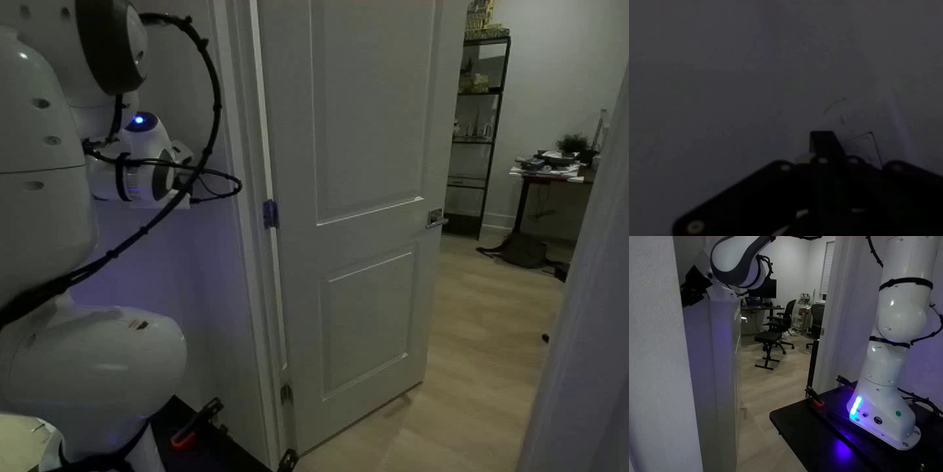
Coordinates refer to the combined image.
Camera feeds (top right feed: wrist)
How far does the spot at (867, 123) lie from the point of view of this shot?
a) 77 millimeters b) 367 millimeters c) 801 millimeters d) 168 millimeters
d
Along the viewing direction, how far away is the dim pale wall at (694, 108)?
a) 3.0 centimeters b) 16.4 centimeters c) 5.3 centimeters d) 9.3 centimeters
b
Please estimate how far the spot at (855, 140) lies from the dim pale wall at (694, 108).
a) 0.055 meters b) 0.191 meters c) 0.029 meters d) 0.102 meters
d
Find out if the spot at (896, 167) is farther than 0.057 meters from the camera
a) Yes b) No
a
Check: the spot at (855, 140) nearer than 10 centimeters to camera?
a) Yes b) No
b
